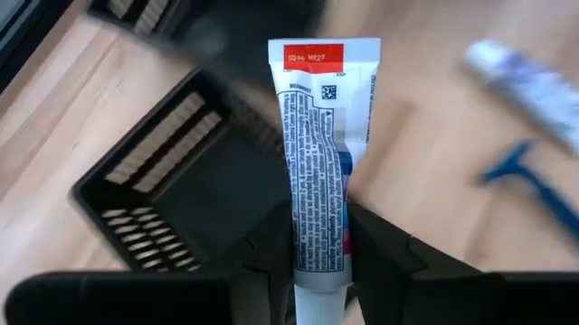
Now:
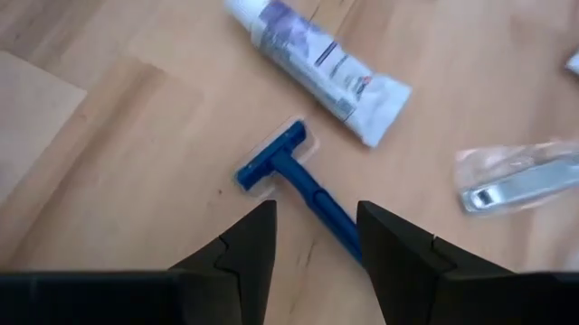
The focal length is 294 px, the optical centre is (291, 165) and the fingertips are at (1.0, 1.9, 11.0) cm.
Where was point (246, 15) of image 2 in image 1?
[484, 65]
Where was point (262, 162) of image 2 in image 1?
[502, 168]
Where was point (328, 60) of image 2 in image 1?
[549, 94]
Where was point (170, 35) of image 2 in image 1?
[418, 80]
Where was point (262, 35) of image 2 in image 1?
[497, 79]
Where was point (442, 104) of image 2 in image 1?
out of view
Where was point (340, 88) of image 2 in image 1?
[558, 115]
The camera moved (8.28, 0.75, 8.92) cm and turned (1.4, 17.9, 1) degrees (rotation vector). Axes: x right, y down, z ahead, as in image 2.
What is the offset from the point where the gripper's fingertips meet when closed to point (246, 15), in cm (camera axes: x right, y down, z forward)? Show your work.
In image 1: (484, 65)
Lens distortion: small
Corrected for the turn = (484, 65) rotated by (-1.4, -17.9, -1) degrees = (370, 83)
Parallax in x = 370 − 246 = 124 px
Pixels from centre = 370 − 291 = 79 px
Depth = (focal length × move right − pixels from centre × move ahead) ÷ parallax = (294 × 8.28 − 79 × 8.92) ÷ 124 = (2434.32 − 704.68) ÷ 124 = 1729.64 ÷ 124 = 13.9 cm
Right of the camera = (x − centre x) × depth ÷ focal length = (246 − 291) × 13.9 ÷ 294 = -2.1 cm
Down from the camera = (y − centre y) × depth ÷ focal length = (15 − 165) × 13.9 ÷ 294 = -7.1 cm
Offset = (right, down, depth) − fingertips = (-2.1, -7.1, 13.9) − (1.0, 1.9, 11.0) = (-3.1, -9.0, 2.9) cm
Between the fingers? no
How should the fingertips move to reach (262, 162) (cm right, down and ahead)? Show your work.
In image 1: (502, 168)
Lens distortion: small
Corrected for the turn = (502, 168) rotated by (-1.4, -17.9, -1) degrees = (385, 172)
Parallax in x = 385 − 262 = 123 px
Pixels from centre = 385 − 291 = 94 px
Depth = (focal length × move right − pixels from centre × move ahead) ÷ parallax = (294 × 8.28 − 94 × 8.92) ÷ 123 = (2434.32 − 838.48) ÷ 123 = 1595.84 ÷ 123 = 13.0 cm
Right of the camera = (x − centre x) × depth ÷ focal length = (262 − 291) × 13.0 ÷ 294 = -1.3 cm
Down from the camera = (y − centre y) × depth ÷ focal length = (162 − 165) × 13.0 ÷ 294 = -0.1 cm
Offset = (right, down, depth) − fingertips = (-1.3, -0.1, 13.0) − (1.0, 1.9, 11.0) = (-2.3, -2.0, 2.0) cm
Between the fingers? no
